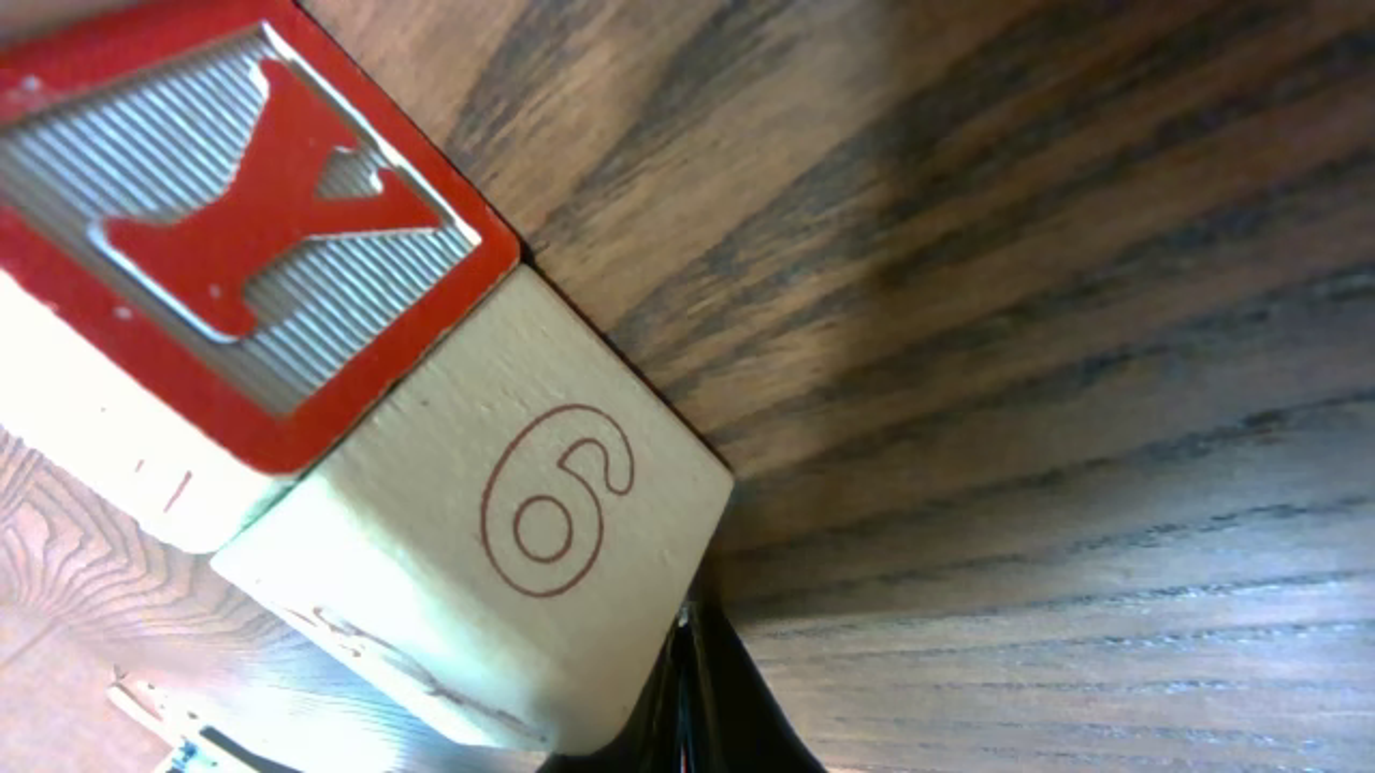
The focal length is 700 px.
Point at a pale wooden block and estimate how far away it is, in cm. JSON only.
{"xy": [480, 548], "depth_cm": 5.4}
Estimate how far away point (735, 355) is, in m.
0.066
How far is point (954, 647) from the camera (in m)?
0.083
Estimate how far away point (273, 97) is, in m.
0.052
